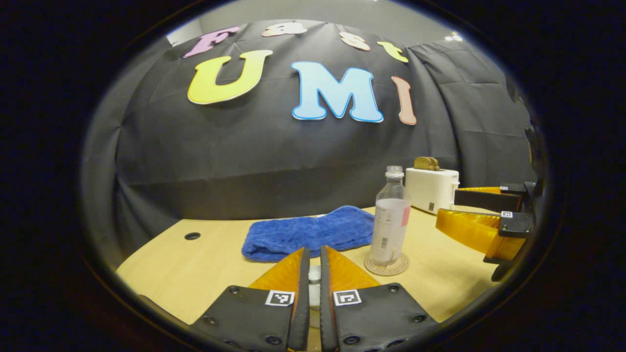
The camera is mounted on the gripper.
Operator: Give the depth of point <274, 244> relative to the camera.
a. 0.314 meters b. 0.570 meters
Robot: a
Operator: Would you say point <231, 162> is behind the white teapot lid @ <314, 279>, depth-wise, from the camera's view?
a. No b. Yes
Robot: b
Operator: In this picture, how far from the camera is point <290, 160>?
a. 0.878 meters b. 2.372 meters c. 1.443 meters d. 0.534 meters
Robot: d
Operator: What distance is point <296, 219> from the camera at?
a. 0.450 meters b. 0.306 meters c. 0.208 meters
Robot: a
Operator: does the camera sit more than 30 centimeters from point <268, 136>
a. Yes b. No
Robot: a
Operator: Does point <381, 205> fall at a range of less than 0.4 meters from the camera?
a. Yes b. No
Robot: a
